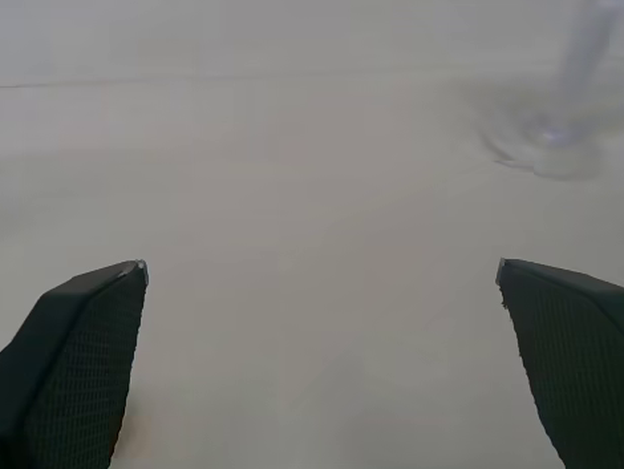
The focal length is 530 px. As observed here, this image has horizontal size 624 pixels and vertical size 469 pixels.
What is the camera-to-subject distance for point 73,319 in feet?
0.22

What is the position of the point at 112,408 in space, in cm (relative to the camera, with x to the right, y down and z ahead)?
(-3.1, 2.7, 8.0)

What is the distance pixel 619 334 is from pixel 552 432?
0.078ft

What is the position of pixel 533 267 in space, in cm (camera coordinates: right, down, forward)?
(3.9, 0.6, 9.5)

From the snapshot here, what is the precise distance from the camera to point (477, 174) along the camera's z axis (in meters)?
0.28

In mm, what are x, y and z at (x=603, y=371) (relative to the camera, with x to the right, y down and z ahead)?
(40, 19, 75)

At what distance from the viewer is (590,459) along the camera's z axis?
0.08 metres

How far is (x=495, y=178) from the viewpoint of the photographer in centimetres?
27.8

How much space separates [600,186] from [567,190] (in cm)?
2.0

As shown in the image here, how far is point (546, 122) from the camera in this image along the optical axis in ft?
1.06

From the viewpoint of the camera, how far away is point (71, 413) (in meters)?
0.07

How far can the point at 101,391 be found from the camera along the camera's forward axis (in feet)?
0.25

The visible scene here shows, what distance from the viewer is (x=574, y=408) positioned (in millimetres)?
81

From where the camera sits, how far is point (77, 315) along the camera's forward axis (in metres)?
0.07
